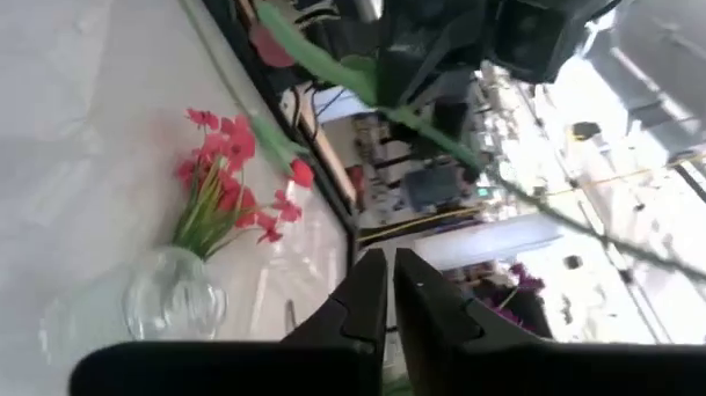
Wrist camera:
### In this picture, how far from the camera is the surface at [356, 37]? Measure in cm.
51.0

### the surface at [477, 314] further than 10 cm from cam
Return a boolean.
false

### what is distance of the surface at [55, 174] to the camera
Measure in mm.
244

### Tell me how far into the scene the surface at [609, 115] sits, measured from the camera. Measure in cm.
379.1

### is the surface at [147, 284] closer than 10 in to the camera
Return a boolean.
true

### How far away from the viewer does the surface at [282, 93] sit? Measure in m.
0.588

